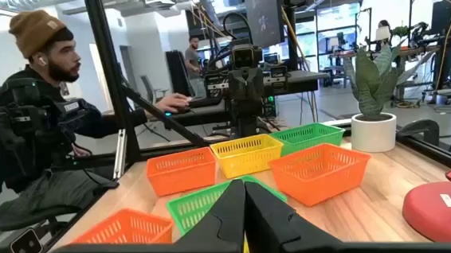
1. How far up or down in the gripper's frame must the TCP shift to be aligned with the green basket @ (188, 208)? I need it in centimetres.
Down by 17.9 cm.
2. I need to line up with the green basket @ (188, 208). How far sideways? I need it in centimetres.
Left by 6.3 cm.
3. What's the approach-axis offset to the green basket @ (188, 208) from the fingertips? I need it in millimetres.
Approximately 252 mm.
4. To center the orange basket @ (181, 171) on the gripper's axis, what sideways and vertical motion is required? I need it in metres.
Left by 0.096 m / down by 0.186 m.
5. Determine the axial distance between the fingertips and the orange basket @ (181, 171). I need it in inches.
Approximately 15.6 in.
